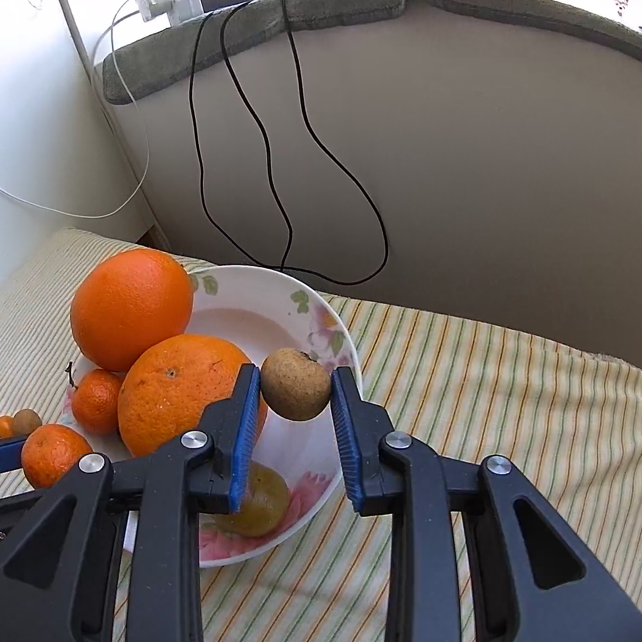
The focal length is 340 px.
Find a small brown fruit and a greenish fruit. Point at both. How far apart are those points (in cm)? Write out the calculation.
Small brown fruit: at (295, 384), depth ≈ 10.9 cm
Greenish fruit: at (259, 501), depth ≈ 10.6 cm
Gap across the image ≈ 4.8 cm
Depth gap = 10.9 - 10.6 = 0.3 cm
Total distance = √(gap across the image² + depth gap²) = √(4.8² + 0.3²) = 4.8 cm
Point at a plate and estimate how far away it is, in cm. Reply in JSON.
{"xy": [267, 273], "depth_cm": 20.5}
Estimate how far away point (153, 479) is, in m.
0.062
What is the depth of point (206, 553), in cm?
10.7
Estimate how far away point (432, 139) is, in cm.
25.5
